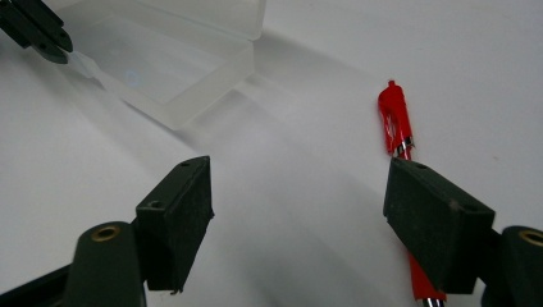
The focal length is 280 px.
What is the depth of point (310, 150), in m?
0.162
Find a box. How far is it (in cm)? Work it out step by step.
Pixel: (186, 58)
Opposite edges: (76, 65), (252, 65)
Span in pixels = 252 - 76 = 176 px
Real span ≈ 13.1 cm
Distance from the camera = focal length * real span / span in pixels = 280 * 13.1 / 176 = 20.8 cm
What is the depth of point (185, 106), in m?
0.169
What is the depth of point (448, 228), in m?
0.068
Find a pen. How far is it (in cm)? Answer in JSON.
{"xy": [401, 137], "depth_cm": 15.3}
